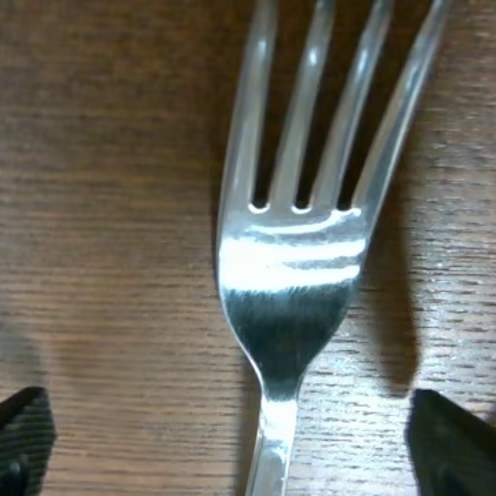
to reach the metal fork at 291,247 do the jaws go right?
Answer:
yes
